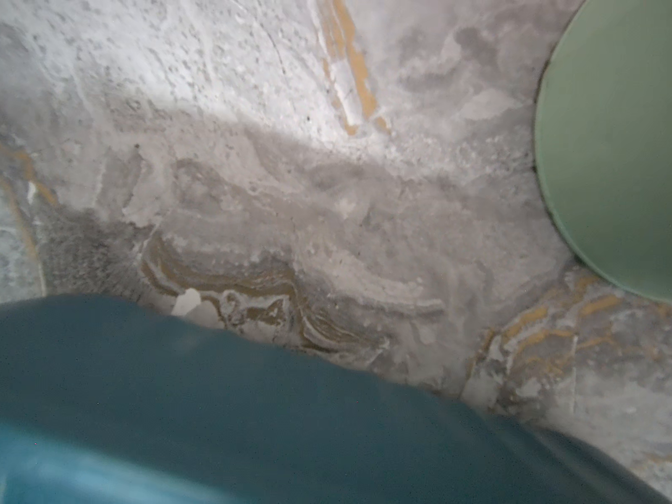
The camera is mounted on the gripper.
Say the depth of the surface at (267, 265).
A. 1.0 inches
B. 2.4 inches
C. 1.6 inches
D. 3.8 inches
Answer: D.
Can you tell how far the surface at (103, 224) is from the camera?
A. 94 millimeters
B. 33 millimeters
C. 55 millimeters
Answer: A.
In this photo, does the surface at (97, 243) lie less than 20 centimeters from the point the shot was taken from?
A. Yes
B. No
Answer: A.
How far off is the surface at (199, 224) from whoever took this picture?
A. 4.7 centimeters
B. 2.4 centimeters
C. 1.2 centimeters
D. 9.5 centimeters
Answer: D.
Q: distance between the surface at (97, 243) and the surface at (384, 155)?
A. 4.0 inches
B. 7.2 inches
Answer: A.
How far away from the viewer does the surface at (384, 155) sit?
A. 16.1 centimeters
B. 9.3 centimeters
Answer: B.
